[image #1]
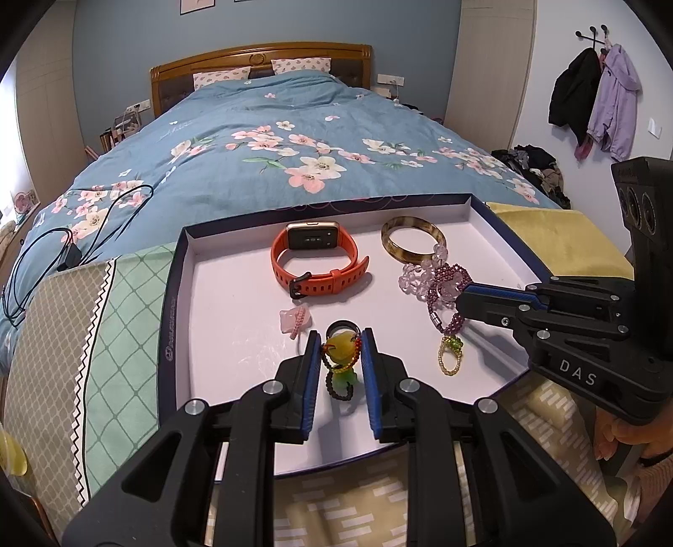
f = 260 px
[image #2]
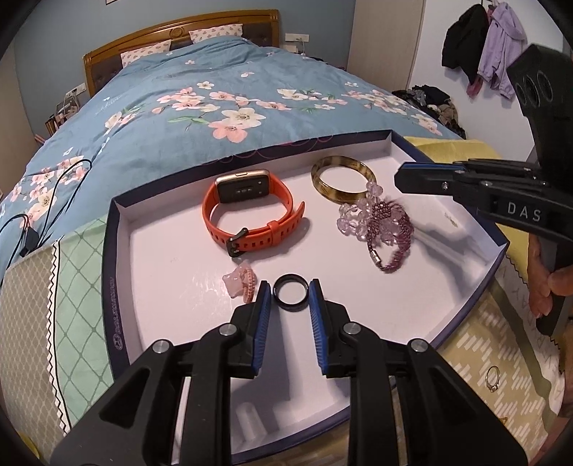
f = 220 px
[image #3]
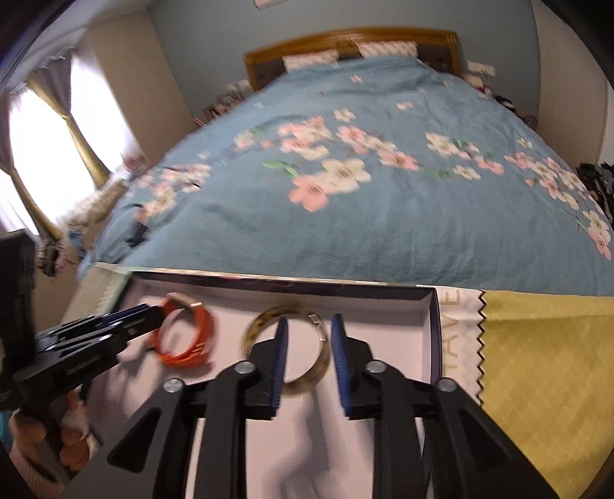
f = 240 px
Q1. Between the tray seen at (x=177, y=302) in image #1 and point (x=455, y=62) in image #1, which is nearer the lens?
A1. The tray seen at (x=177, y=302) in image #1 is in front.

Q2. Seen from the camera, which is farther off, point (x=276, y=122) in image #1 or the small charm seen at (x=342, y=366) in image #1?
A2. Point (x=276, y=122) in image #1, it's more distant.

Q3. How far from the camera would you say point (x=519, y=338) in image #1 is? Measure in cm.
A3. Close to 10.9cm.

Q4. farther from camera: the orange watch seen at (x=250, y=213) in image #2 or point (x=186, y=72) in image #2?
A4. Point (x=186, y=72) in image #2 is deeper.

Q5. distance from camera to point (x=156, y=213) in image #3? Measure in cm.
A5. 59.6cm, roughly.

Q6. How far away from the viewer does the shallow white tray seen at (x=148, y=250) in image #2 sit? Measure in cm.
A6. 14.6cm, roughly.

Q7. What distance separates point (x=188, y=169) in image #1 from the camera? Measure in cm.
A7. I'd say 43.8cm.

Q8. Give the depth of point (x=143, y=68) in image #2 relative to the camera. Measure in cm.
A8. Close to 100.9cm.

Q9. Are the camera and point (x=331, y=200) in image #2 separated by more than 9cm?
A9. Yes.

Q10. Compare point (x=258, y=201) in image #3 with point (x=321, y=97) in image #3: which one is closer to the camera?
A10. It's point (x=258, y=201) in image #3.

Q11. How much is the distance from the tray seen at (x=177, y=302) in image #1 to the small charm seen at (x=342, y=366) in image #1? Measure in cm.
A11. Roughly 11.7cm.

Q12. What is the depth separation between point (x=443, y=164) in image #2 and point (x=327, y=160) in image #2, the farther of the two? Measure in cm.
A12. by 9.0cm

